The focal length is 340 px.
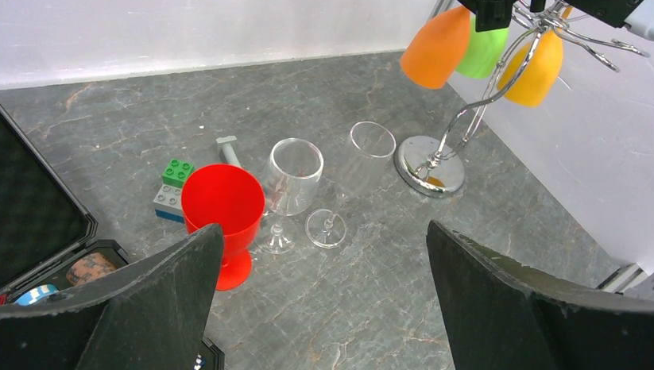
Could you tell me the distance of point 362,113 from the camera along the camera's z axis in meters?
0.732

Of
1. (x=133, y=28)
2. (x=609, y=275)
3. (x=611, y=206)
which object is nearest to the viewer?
(x=133, y=28)

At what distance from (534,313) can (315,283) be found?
1.425ft

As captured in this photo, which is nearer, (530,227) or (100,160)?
(100,160)

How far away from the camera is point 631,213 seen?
66.0 centimetres

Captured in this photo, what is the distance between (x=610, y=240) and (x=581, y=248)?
0.079m

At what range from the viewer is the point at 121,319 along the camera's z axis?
2.95 inches

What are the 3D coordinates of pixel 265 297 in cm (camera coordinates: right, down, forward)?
(-8.2, 15.0, 45.9)

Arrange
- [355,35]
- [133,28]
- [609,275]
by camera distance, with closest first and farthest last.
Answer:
[133,28] < [609,275] < [355,35]

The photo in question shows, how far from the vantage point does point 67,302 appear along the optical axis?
0.226 feet

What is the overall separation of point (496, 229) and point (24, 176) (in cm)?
69.9

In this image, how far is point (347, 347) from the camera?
44.7cm

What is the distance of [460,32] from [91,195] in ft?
1.857

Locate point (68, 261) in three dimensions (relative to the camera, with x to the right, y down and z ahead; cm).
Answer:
(-28.2, 8.4, 37.5)

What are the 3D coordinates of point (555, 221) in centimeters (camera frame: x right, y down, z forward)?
(46.9, 7.6, 69.1)

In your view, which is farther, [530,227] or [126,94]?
[530,227]

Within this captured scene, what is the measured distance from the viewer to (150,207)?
491mm

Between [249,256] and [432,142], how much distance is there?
1.434 ft

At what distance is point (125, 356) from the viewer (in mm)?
76

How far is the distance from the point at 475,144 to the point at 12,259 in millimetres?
800

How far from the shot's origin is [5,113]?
354mm

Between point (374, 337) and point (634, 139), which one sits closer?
point (374, 337)

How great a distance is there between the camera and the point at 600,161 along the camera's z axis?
68.2 cm
